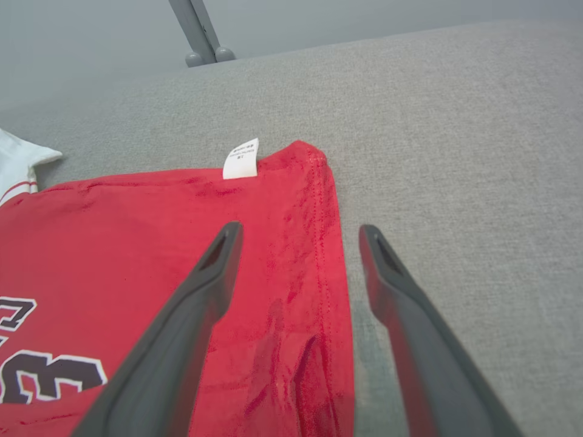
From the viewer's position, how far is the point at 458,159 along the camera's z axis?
20.5 cm

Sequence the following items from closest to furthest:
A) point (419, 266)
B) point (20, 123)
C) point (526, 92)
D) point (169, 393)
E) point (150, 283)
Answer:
point (169, 393) → point (419, 266) → point (150, 283) → point (526, 92) → point (20, 123)

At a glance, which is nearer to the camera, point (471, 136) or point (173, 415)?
point (173, 415)

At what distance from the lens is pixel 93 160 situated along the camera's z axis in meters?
0.286

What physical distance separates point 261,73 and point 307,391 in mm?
310

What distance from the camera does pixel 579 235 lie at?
0.535ft

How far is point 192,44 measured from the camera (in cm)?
63.3

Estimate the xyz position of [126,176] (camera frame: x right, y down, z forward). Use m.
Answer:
(-0.138, -0.035, 0.252)

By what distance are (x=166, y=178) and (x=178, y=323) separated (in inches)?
7.73

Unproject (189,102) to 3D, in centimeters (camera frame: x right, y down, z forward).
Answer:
(-10.7, -12.1, 31.4)

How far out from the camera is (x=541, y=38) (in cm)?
27.6

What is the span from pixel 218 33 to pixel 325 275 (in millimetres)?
626

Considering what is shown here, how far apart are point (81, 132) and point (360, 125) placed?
29.6 cm

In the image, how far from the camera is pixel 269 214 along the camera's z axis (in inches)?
8.20

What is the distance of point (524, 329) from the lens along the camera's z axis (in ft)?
0.477

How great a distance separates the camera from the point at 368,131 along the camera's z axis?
0.235 m

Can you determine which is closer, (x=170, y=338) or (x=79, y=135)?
(x=170, y=338)

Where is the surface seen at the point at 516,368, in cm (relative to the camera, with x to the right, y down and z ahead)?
(11.1, 7.4, 13.9)

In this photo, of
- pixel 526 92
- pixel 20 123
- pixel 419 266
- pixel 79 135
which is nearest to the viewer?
pixel 419 266

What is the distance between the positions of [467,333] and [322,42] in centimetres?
62.3

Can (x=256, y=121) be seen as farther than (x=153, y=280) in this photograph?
Yes

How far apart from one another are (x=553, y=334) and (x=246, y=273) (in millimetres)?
170

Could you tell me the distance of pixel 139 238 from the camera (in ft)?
0.716
